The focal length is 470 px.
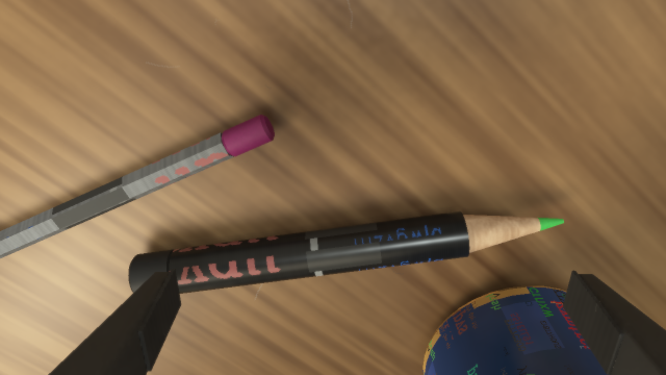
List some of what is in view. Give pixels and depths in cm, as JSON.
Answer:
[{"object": "pencil", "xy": [138, 183], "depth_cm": 15.1}, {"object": "marker", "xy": [333, 250], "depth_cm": 15.5}]

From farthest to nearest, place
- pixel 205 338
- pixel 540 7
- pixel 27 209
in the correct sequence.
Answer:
pixel 205 338 > pixel 27 209 > pixel 540 7

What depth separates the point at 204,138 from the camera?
153mm

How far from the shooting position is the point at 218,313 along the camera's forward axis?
0.602ft

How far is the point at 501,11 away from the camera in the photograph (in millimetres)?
138

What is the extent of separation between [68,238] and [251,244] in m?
0.07

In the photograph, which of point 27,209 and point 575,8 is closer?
point 575,8

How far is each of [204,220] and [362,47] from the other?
8.0 centimetres

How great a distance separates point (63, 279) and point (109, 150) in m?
0.06

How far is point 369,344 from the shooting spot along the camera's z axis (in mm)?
191

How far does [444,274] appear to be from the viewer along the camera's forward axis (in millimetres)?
177

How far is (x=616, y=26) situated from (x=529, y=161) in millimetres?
47

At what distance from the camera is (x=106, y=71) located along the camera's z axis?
0.14 meters

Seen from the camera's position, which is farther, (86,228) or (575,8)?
(86,228)

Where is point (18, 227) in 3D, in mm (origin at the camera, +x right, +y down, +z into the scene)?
(-106, 13, 160)

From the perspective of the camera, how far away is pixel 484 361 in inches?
6.01

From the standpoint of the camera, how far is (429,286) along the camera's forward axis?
0.587 ft

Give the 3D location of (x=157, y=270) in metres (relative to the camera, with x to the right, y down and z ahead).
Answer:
(-0.059, 0.028, 0.159)
